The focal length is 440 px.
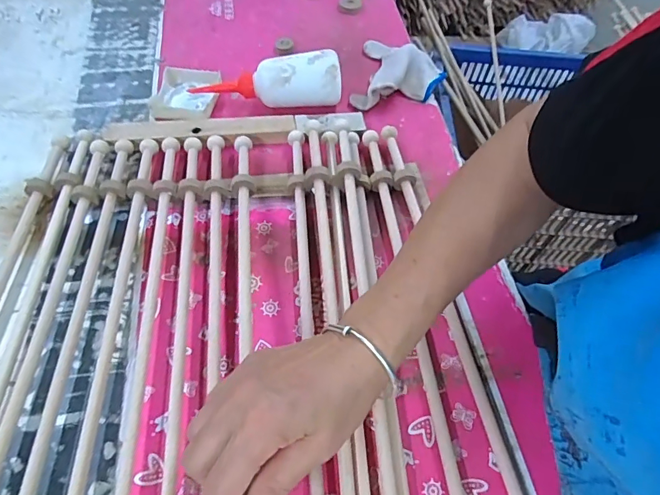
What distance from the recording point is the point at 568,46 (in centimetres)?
133.4

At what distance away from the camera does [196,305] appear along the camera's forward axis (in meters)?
0.391

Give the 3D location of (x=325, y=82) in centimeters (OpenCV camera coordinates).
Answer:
(-0.5, -18.7, 49.7)

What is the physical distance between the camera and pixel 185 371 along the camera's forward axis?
35.8 cm

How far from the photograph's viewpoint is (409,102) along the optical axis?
55.2 centimetres

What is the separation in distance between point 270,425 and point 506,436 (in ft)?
0.665

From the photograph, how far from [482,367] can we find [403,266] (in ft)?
0.456

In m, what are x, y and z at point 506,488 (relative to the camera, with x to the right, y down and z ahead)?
(0.129, 0.176, 0.322)

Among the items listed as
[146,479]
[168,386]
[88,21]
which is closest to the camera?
[146,479]

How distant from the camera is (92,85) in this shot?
21.27 inches

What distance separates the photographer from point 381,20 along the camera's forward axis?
24.88 inches

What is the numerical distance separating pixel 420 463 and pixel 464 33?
4.987ft

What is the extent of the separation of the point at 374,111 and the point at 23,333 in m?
0.428

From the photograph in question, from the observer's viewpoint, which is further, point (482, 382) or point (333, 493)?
point (482, 382)

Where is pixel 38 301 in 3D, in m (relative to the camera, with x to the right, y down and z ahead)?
(-0.255, 0.047, 0.384)

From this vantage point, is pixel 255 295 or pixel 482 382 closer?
pixel 482 382

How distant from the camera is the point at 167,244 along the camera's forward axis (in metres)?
0.422

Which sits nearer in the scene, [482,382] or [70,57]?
[482,382]

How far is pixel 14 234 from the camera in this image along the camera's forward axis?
0.414 metres

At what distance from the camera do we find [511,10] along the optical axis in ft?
4.843

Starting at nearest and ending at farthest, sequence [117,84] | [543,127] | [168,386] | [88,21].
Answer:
[543,127] → [168,386] → [117,84] → [88,21]

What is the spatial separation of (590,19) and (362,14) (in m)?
1.007

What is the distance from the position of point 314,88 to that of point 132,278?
283mm
